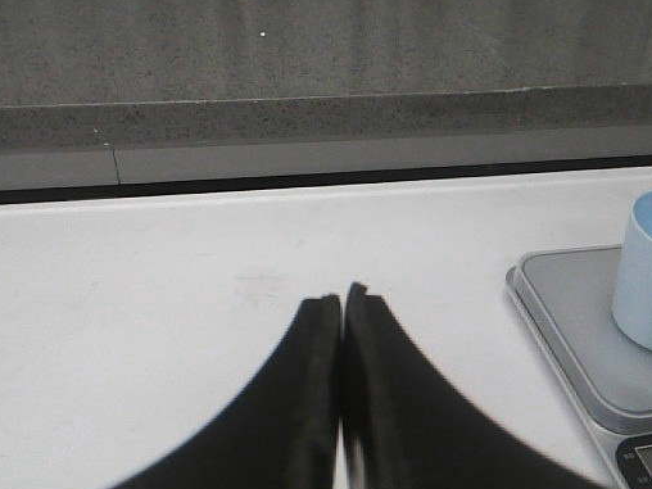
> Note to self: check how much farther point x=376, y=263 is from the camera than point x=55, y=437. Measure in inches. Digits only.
4.9
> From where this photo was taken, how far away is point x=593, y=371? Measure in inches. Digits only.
15.3
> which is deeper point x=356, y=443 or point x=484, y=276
point x=484, y=276
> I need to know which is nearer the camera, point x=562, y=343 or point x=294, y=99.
point x=562, y=343
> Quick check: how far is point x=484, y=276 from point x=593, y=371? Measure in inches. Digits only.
5.3
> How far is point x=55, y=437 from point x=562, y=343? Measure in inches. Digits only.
12.5
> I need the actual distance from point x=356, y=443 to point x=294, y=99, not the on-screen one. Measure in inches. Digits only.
18.6
